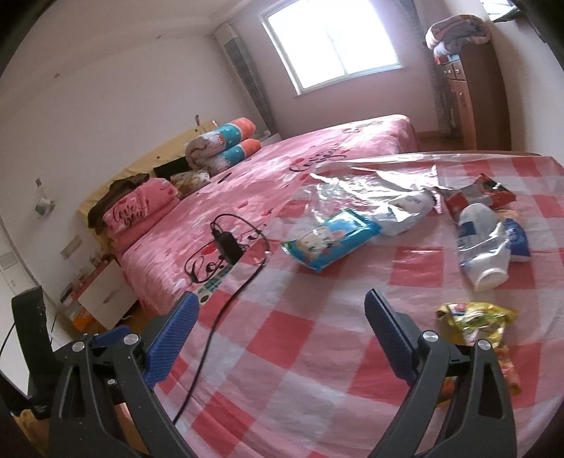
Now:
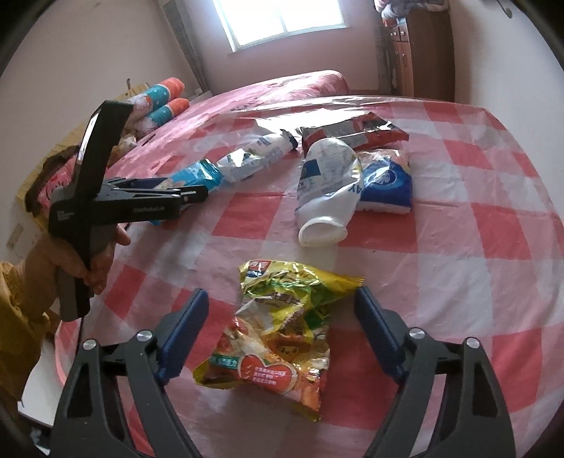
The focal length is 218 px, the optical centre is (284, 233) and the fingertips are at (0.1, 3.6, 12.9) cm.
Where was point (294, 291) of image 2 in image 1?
[498, 320]
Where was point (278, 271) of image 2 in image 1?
[477, 310]
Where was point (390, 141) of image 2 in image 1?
[507, 202]
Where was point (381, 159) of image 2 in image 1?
[507, 219]
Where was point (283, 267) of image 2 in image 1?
[479, 306]
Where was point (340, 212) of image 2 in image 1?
[503, 264]
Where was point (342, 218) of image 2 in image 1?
[504, 269]
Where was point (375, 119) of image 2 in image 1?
[488, 181]
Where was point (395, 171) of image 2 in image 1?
[517, 229]
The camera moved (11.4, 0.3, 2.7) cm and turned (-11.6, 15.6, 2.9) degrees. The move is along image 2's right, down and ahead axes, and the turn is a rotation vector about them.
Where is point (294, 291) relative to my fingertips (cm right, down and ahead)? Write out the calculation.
Match in image 1: (498, 320)
Lens distortion: too large to triangulate
Depth by eye ≈ 10.3 cm
Right of the camera = (x - centre x) · depth / focal length = (294 - 284) · 10.3 / 218 = 0.5 cm
Down from the camera = (y - centre y) · depth / focal length = (291 - 233) · 10.3 / 218 = 2.7 cm
Offset = (right, down, depth) - fingertips = (0.5, 2.7, 10.3) - (0.1, 3.6, 12.9) = (0.4, -0.9, -2.6) cm
Would closing now pinch that exact spot? maybe
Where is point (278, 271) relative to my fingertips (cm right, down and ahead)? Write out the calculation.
Match in image 1: (477, 310)
Lens distortion: too large to triangulate
Depth by eye ≈ 12.2 cm
Right of the camera = (x - centre x) · depth / focal length = (278 - 284) · 12.2 / 218 = -0.3 cm
Down from the camera = (y - centre y) · depth / focal length = (271 - 233) · 12.2 / 218 = 2.1 cm
Offset = (right, down, depth) - fingertips = (-0.3, 2.1, 12.2) - (0.1, 3.6, 12.9) = (-0.4, -1.5, -0.7) cm
Would closing now pinch that exact spot? maybe
